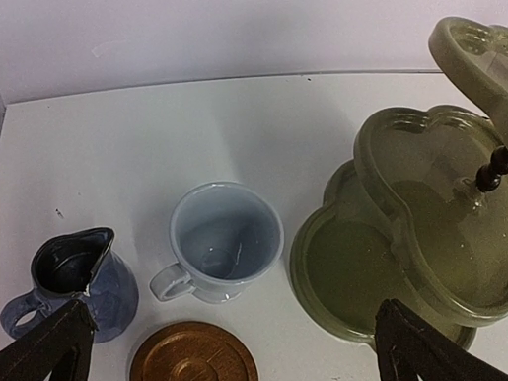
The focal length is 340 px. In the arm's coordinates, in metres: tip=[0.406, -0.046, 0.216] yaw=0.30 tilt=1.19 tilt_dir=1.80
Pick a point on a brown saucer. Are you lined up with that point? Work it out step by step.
Brown saucer: pixel (189, 357)
Where the gripper would land if lowered vertically: (197, 373)
Offset right in the picture ≈ -0.007 m
Offset up in the picture ≈ 0.014 m
Picture right, in the arm's axes = (cos(yaw), sin(yaw)) = (cos(0.30), sin(0.30)) = (0.955, 0.296)
Picture up, in the arm's axes = (-sin(yaw), cos(yaw)) = (-0.296, 0.955)
Move = offset right × picture right + offset up × picture up = -0.007 × (0.955, 0.296) + 0.014 × (-0.296, 0.955) = (-0.011, 0.011) m
Target = tip + move = (0.406, -0.046) + (-0.011, 0.011) = (0.395, -0.035) m
Length of the move = √((-0.011)² + 0.011²) = 0.016 m
Lined up (within 0.02 m)? 0.016 < 0.02, so yes
